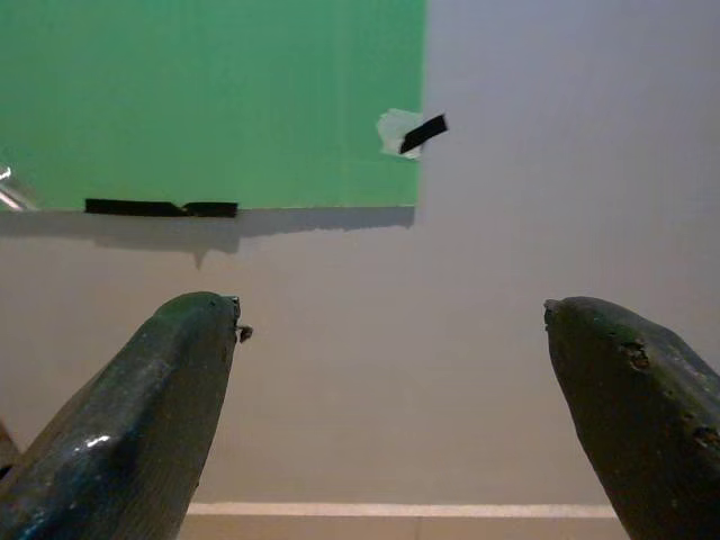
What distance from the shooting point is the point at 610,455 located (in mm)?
78

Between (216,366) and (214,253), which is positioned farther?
(214,253)

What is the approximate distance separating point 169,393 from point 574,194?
1.694ft

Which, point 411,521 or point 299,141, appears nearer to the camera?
point 299,141

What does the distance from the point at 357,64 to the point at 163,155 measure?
22.2 centimetres

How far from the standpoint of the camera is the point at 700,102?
1.475 feet

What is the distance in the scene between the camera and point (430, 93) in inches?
17.37

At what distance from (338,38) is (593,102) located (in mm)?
256

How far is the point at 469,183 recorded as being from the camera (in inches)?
19.37

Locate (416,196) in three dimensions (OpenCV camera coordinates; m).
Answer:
(0.059, -0.077, 0.499)

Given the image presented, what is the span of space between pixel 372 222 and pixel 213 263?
7.86 inches

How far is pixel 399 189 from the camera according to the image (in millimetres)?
494

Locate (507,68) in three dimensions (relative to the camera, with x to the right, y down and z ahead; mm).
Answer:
(137, -188, 430)

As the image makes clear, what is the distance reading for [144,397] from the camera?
6.2cm

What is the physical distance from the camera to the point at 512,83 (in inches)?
17.23

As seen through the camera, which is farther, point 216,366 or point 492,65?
point 492,65

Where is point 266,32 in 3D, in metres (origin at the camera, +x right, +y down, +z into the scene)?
(-0.088, -0.213, 0.412)

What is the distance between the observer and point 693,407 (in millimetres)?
61

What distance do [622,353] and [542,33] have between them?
1.405 ft

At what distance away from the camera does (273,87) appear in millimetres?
437

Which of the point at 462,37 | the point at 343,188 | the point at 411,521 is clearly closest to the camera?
the point at 462,37

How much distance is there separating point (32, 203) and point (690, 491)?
0.619 m

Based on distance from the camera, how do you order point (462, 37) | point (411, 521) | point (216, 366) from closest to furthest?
point (216, 366), point (462, 37), point (411, 521)
